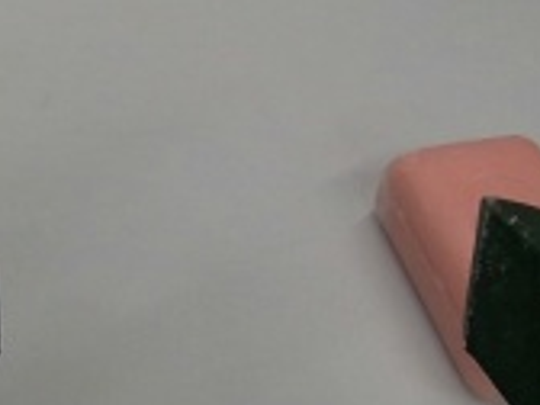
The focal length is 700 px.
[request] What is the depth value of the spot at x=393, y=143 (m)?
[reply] About 0.267 m
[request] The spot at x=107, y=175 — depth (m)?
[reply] About 0.236 m
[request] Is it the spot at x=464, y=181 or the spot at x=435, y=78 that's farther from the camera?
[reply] The spot at x=435, y=78
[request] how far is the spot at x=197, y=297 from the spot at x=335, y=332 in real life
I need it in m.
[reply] About 0.042 m
